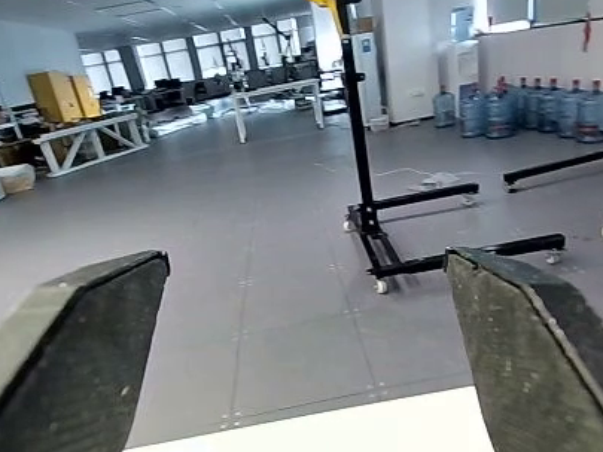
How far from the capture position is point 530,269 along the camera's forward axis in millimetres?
77

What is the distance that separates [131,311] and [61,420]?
2.4cm

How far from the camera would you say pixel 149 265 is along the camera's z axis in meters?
0.093

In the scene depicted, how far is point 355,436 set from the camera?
0.403 m

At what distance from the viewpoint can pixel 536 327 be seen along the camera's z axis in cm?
6.6

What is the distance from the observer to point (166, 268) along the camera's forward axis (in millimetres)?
106

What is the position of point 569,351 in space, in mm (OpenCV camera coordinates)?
(36, 17, 60)

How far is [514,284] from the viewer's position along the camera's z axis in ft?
0.237

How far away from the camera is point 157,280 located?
0.097 meters

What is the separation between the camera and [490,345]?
8.0 cm

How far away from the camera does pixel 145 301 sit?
3.56 inches

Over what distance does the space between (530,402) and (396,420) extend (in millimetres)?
381

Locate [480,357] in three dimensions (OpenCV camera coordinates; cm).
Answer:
(3.4, 2.5, 8.5)

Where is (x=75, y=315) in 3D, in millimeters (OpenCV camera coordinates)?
(-34, 14, 67)
